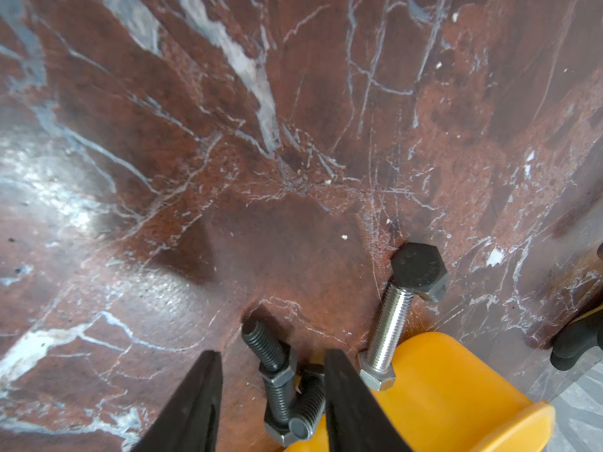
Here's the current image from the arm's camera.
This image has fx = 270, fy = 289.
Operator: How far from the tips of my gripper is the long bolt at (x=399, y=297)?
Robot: roughly 8.8 cm
